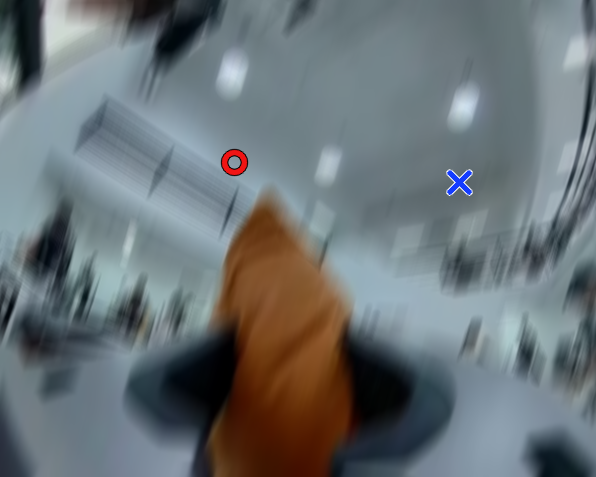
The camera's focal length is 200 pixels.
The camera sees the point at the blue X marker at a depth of five hundred seventeen centimetres.
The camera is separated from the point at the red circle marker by four hundred fifty-seven centimetres.
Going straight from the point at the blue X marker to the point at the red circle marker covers six hundred sixty-nine centimetres.
